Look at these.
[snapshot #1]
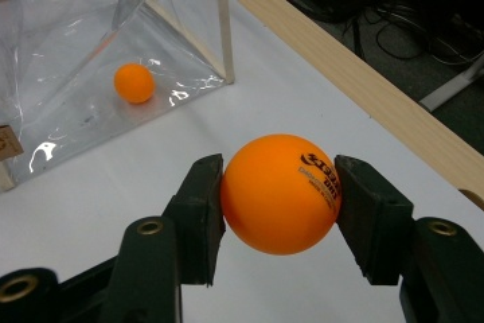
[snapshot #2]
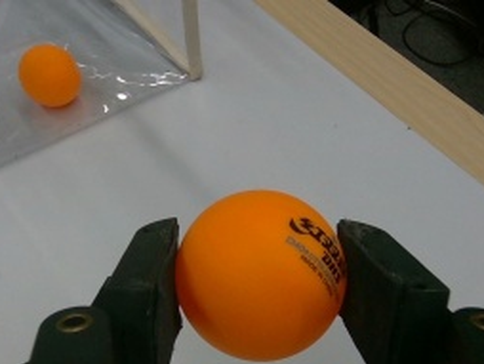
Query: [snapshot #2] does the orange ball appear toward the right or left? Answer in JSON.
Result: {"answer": "left"}
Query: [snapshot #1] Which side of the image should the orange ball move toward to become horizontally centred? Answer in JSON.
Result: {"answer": "right"}
